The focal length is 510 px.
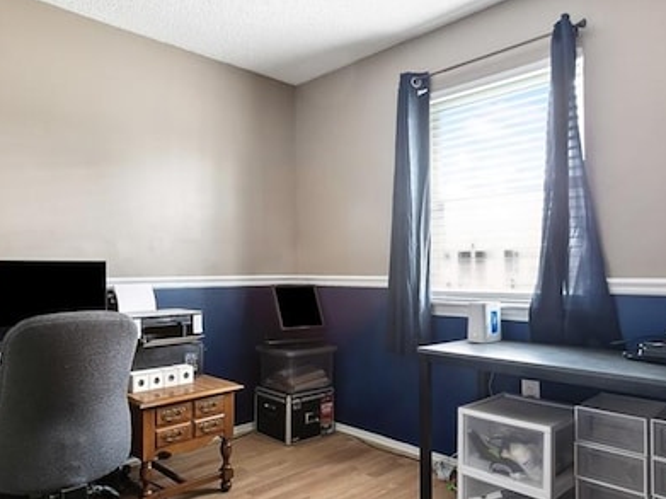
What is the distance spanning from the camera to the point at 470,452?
2.37 metres

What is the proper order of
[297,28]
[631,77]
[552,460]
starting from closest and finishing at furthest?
1. [552,460]
2. [631,77]
3. [297,28]

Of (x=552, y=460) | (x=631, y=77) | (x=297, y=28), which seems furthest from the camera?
(x=297, y=28)

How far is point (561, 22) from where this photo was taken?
9.00 ft

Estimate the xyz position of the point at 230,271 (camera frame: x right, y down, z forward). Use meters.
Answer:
(-0.74, 0.16, 3.58)

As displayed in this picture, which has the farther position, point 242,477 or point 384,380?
point 384,380

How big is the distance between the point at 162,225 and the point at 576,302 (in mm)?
2357

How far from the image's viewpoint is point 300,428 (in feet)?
11.1

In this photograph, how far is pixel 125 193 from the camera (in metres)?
3.00

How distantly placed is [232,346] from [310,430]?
80cm

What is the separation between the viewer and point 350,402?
11.7 feet

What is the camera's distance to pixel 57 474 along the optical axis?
155 cm

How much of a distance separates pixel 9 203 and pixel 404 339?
2384 mm

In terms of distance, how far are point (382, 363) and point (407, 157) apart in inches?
52.6

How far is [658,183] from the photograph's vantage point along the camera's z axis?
253 cm

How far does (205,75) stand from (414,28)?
138 cm

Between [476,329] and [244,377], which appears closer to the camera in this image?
[476,329]

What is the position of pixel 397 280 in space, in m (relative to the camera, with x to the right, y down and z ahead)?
(0.38, 0.20, 3.22)

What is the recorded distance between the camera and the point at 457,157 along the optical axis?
10.7ft

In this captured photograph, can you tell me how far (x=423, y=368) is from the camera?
8.12ft

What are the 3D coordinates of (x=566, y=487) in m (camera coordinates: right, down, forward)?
(0.96, 1.01, 2.22)

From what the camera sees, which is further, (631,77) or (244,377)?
(244,377)

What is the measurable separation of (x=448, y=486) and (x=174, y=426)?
152cm
